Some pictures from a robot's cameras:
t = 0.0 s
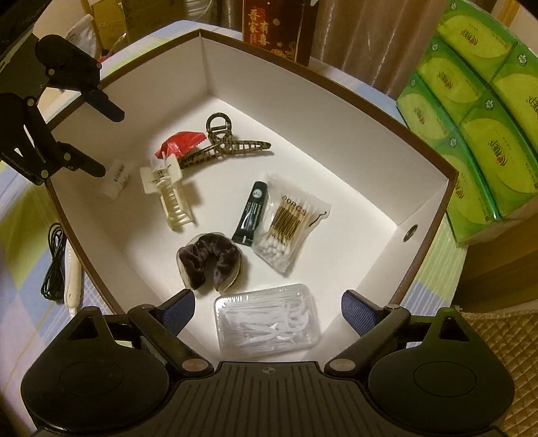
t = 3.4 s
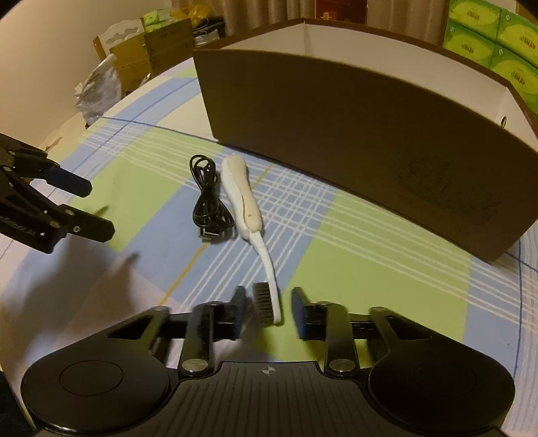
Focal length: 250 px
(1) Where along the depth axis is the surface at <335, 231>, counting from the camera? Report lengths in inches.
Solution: About 8.1 inches.
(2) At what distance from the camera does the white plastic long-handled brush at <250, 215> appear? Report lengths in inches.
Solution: About 8.0 inches.
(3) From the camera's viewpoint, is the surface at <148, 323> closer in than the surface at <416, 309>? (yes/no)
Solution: Yes.
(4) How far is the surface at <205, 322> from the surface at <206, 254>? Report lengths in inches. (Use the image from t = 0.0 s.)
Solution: About 2.6 inches.
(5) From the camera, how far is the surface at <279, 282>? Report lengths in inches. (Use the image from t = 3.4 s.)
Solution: About 7.2 inches.
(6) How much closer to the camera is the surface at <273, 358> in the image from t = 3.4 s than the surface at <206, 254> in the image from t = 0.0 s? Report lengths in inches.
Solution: 2.7 inches.
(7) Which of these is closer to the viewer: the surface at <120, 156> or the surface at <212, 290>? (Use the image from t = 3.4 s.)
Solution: The surface at <212, 290>.
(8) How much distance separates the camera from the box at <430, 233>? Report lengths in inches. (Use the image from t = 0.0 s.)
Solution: About 5.9 inches.
